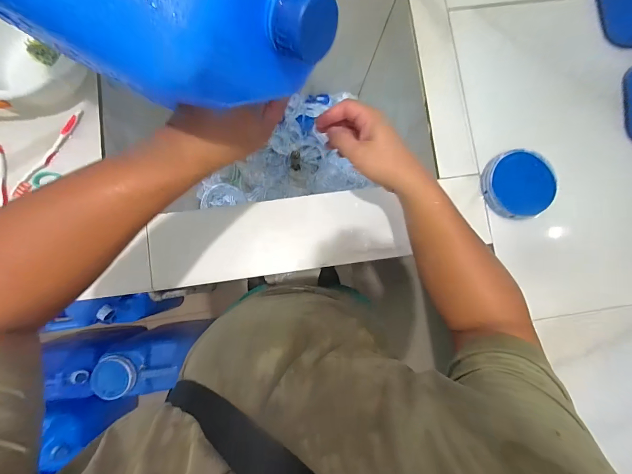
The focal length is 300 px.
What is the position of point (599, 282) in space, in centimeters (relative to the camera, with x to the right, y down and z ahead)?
(63.3, 10.2, 66.7)

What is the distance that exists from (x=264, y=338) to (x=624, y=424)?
0.87 metres

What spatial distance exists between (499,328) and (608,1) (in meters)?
0.70

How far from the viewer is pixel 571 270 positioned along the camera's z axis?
0.72 m

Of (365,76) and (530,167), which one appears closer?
(530,167)

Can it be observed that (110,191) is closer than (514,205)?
Yes

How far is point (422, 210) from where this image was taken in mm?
361

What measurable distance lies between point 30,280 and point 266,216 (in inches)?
13.09

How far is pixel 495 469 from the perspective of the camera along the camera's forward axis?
0.19m

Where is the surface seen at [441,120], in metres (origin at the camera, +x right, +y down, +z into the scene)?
(0.232, -0.216, 0.554)

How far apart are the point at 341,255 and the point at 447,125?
1.028ft

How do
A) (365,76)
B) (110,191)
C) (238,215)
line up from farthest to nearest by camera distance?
(365,76) > (238,215) > (110,191)

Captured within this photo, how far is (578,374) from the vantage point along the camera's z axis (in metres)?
0.73

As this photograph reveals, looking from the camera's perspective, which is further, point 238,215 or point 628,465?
point 628,465

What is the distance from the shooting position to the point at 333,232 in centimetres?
52.7

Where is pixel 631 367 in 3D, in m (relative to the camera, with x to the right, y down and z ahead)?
(0.674, 0.279, 0.637)

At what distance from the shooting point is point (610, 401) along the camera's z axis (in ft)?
2.23

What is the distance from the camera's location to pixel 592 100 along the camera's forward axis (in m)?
0.65

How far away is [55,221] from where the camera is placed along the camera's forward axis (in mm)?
226

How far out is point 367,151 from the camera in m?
0.35

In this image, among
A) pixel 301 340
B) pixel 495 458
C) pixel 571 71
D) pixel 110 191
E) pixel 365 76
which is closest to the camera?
pixel 495 458

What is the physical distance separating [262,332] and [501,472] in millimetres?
247

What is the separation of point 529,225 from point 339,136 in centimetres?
71.1
